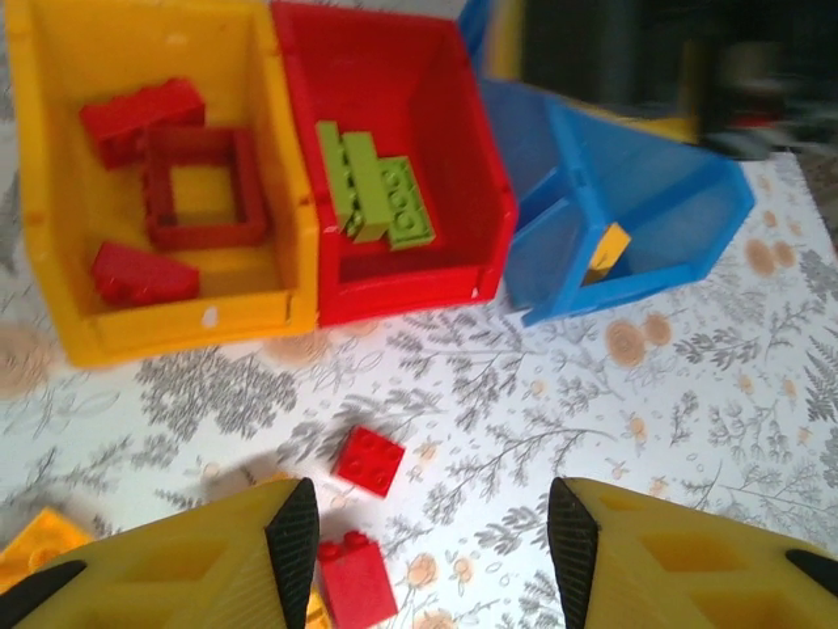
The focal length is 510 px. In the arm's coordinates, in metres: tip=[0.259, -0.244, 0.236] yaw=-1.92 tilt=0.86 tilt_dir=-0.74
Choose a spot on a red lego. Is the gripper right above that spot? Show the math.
Red lego: at (356, 583)
Going straight down, the gripper lands at: (276, 495)
Error right in the picture: about 0.039 m
Error up in the picture: about -0.044 m
Picture right, in the arm's axes = (cos(yaw), sin(yaw)) = (cos(-1.92), sin(-1.92)) = (-0.342, -0.940)
Picture up, in the arm's axes = (-sin(yaw), cos(yaw)) = (0.940, -0.342)
Move = error right * picture right + error up * picture up = 0.039 * (-0.342, -0.940) + (-0.044) * (0.940, -0.342) = (-0.055, -0.022) m
New position = tip + move = (0.259, -0.244) + (-0.055, -0.022) = (0.204, -0.266) m
Distance to move = sqrt((-0.055)^2 + (-0.022)^2) = 0.059 m
Lined up (within 0.02 m)? 0.059 >= 0.02, so no
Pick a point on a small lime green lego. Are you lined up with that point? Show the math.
Small lime green lego: at (411, 229)
Going straight down, the gripper lands at: (276, 495)
Error right in the picture: about 0.075 m
Error up in the picture: about 0.169 m
Picture right, in the arm's axes = (cos(yaw), sin(yaw)) = (cos(-1.92), sin(-1.92)) = (-0.342, -0.940)
Picture up, in the arm's axes = (-sin(yaw), cos(yaw)) = (0.940, -0.342)
Move = error right * picture right + error up * picture up = 0.075 * (-0.342, -0.940) + 0.169 * (0.940, -0.342) = (0.133, -0.128) m
New position = tip + move = (0.259, -0.244) + (0.133, -0.128) = (0.392, -0.372) m
Distance to move = sqrt(0.133^2 + (-0.128)^2) = 0.185 m
Lined up (within 0.02 m)? 0.185 >= 0.02, so no
